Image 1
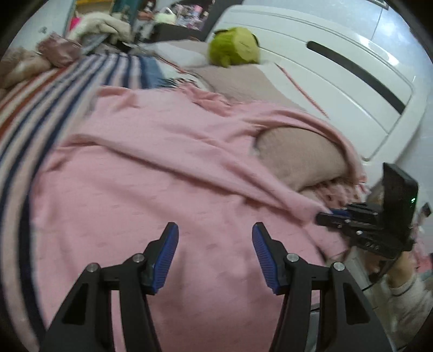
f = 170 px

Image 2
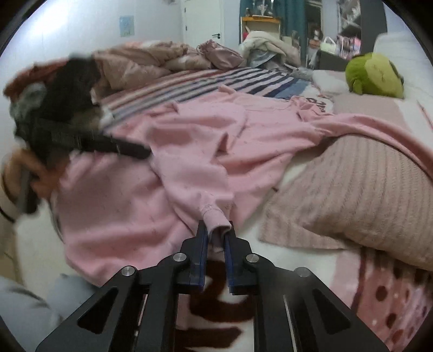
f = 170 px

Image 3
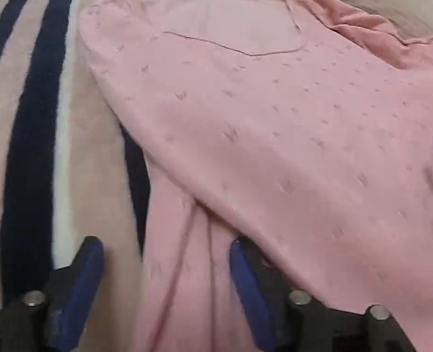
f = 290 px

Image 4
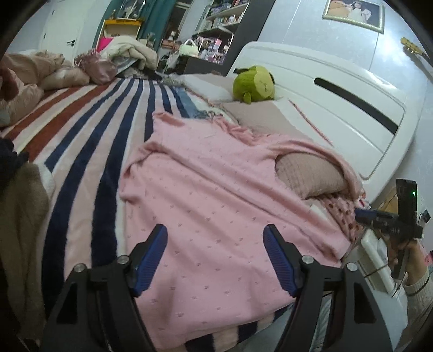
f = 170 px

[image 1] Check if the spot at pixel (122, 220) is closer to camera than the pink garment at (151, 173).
yes
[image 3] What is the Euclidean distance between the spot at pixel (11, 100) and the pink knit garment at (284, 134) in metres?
roughly 0.190 m
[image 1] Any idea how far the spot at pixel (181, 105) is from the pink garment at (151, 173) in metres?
roughly 0.232 m
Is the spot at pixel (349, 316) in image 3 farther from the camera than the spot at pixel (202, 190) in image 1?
no
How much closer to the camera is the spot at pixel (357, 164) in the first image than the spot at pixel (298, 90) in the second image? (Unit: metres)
0.255 m
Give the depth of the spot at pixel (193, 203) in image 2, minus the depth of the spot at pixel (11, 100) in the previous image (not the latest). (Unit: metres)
-0.023 m
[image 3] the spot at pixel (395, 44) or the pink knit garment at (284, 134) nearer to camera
the pink knit garment at (284, 134)
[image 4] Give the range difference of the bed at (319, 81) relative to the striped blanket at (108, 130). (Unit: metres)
roughly 0.314 m
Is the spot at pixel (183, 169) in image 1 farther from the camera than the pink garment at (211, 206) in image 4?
no
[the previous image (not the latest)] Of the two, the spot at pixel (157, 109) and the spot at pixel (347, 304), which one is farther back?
the spot at pixel (157, 109)
